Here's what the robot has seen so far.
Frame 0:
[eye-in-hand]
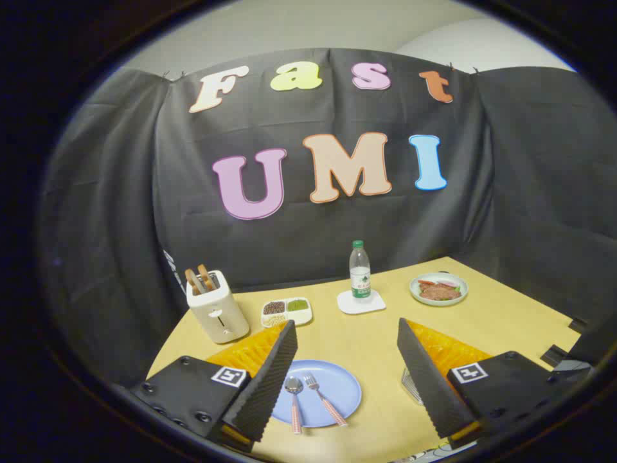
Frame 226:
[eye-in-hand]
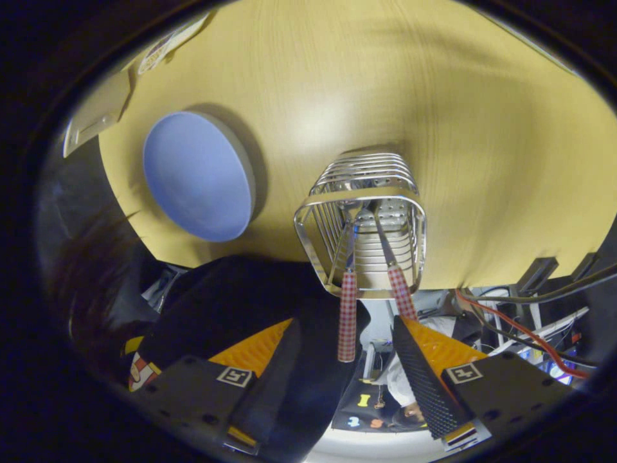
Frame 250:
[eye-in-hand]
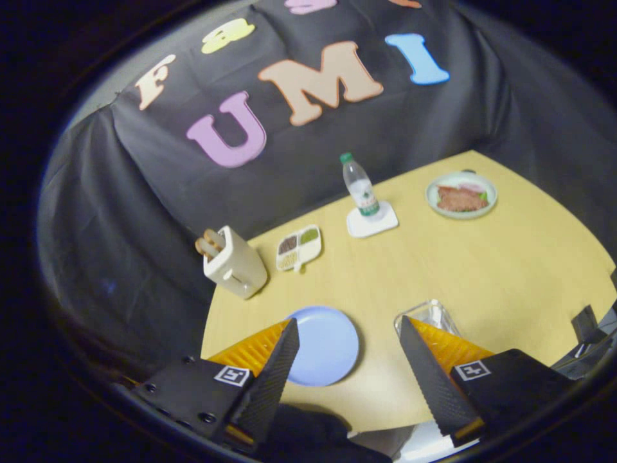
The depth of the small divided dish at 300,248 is 63.3 cm.
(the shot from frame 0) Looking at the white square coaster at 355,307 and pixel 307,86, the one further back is pixel 307,86.
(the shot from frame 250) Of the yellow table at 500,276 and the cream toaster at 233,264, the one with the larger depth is the cream toaster.
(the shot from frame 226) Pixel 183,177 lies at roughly 26.2 cm from the camera.
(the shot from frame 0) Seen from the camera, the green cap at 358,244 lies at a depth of 58.5 cm.
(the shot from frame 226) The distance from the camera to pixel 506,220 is 16.7 cm.
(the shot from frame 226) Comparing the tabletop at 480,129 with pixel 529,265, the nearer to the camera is the tabletop at 480,129.
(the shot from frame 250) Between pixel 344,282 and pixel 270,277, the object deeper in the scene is pixel 270,277.
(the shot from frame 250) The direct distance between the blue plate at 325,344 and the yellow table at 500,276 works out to 37.1 cm.
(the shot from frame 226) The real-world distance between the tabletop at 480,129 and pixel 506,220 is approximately 13.3 cm.
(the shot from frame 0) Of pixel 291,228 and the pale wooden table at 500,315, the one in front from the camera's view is the pale wooden table at 500,315.
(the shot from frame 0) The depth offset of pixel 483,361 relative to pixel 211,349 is -40.5 cm.
